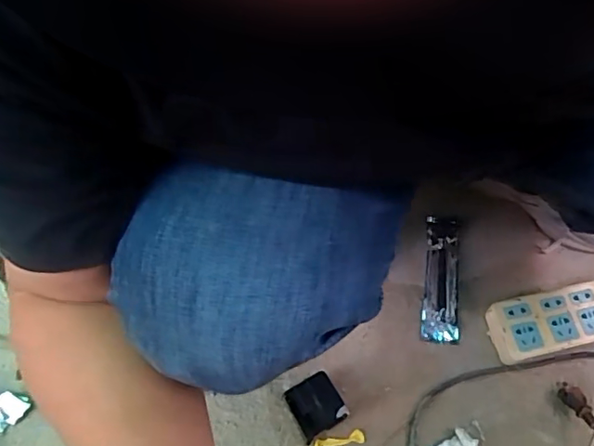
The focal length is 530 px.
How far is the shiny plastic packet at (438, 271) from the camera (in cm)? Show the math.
Edge pixels: (440, 216), (439, 343)
True size ≈ 17.1 cm
Size in pixels = √((440 − 439)² + (343 − 216)²) = 127 px
Depth = focal length × true size ÷ size in pixels = 530 × 17.1 ÷ 127 = 71.4 cm
